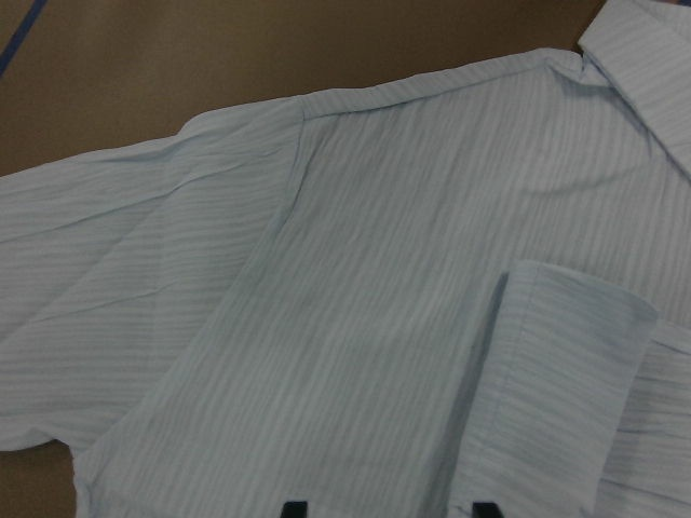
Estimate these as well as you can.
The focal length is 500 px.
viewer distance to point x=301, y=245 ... 0.265 m
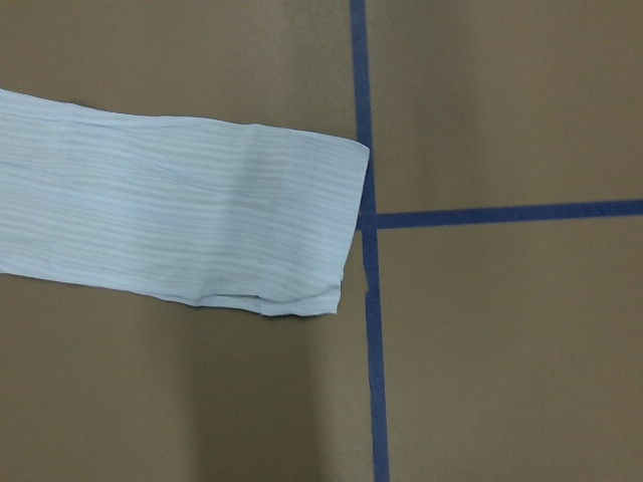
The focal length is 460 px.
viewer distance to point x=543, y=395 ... 0.296 m
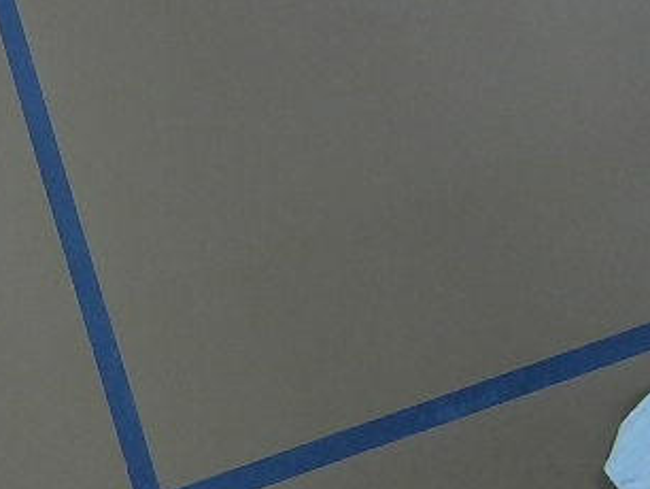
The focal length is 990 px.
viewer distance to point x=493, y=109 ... 0.413 m
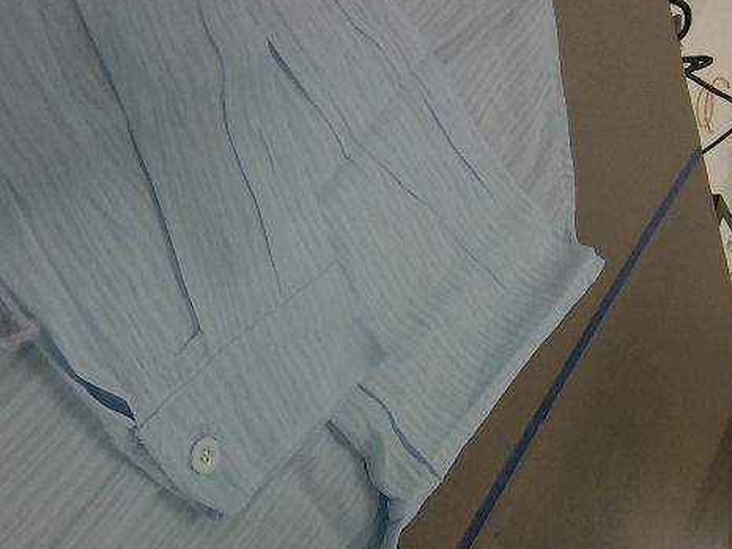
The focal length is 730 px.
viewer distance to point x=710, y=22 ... 0.838 m
